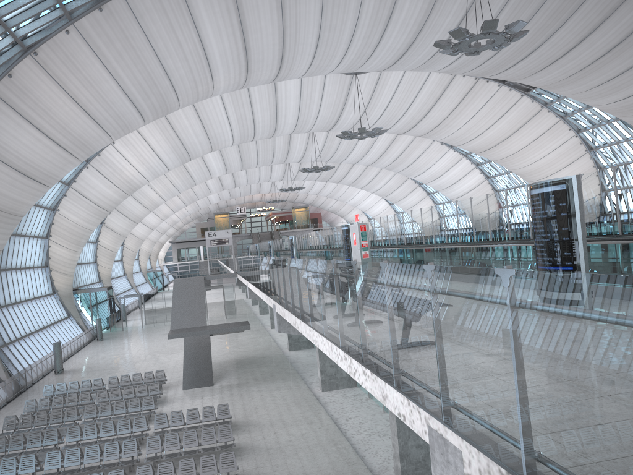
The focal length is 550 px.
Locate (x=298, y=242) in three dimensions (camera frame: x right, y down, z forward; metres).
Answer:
(-1.53, 0.46, 47.50)

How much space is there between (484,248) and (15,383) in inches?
1009

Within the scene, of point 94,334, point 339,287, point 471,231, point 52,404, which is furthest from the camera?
point 94,334

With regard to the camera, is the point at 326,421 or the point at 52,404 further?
the point at 52,404

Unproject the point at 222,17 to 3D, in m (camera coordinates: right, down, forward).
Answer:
(-4.33, -10.16, 25.34)

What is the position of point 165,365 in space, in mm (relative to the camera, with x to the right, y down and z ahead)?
(-8791, 7461, 31885)

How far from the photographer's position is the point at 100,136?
94.5 ft

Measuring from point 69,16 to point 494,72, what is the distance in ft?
85.2

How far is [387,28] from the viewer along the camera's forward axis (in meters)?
29.3

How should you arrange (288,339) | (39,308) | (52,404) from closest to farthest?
1. (52,404)
2. (288,339)
3. (39,308)

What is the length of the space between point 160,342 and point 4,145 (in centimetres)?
2029

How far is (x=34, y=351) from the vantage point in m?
34.6

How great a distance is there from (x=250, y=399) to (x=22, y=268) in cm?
2322

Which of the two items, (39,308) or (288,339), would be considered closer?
(288,339)

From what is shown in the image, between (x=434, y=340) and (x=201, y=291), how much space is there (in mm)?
26583

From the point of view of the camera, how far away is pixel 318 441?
57.1 ft

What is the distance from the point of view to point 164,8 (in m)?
23.8

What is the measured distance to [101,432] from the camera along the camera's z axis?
60.8 feet

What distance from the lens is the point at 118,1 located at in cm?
2263

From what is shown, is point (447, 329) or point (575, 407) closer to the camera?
point (575, 407)

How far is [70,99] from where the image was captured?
25.2m

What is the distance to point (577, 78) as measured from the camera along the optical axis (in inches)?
1383

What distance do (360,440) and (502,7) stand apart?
76.4 ft
